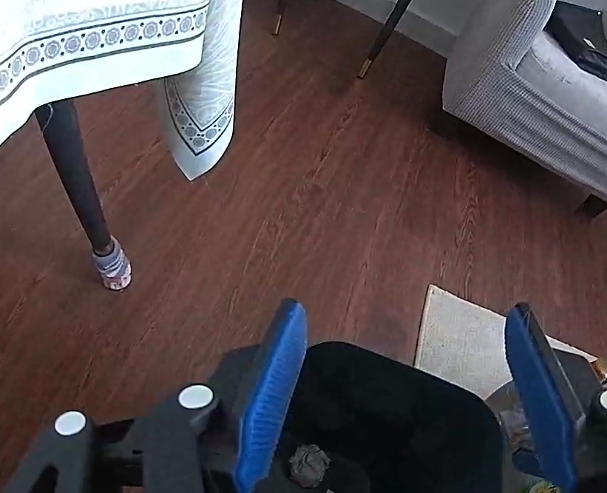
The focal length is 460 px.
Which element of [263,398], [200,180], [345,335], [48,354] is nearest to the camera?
[263,398]

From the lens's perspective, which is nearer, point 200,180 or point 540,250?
point 200,180

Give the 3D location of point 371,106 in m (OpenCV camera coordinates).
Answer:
(0.178, -0.377, 1.179)

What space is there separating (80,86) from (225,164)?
0.632 m

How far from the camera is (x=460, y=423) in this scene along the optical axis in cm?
43.0

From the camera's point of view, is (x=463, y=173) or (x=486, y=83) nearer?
(x=486, y=83)

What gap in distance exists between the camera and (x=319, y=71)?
1.202 metres

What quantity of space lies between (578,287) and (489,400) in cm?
60.6

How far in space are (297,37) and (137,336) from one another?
1022 mm

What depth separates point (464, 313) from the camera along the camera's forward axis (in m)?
0.838

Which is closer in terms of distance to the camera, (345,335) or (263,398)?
(263,398)

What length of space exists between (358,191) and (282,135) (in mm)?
213

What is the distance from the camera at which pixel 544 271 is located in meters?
0.989

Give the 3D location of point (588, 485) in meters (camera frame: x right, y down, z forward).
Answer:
(0.046, 0.044, 0.060)

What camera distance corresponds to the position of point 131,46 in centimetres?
26.3

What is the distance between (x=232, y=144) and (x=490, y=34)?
0.637m

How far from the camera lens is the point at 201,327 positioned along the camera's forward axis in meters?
0.677

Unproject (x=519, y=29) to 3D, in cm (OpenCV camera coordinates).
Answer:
(46.4, -48.2, 84.0)

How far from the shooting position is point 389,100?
1225mm

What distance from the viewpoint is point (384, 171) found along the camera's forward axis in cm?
102.7

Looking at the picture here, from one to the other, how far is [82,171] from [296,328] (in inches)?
17.16

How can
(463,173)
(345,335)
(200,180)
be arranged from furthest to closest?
(463,173)
(200,180)
(345,335)

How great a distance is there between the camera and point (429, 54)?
1521mm
